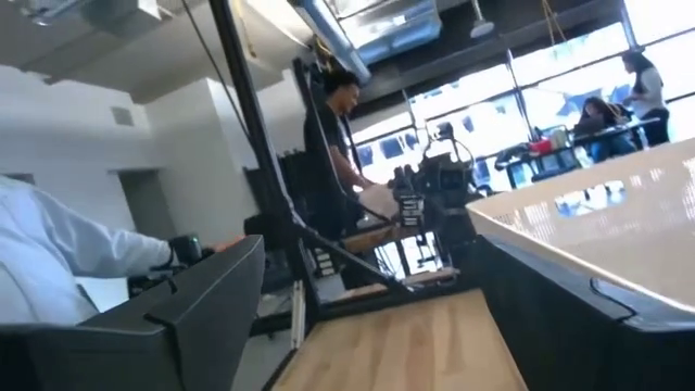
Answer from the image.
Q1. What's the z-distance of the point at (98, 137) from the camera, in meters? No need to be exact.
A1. 3.30 meters, roughly.

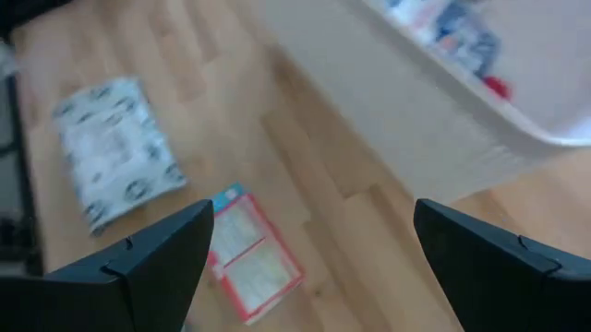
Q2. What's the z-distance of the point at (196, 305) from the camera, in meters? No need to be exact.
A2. 0.33 meters, roughly.

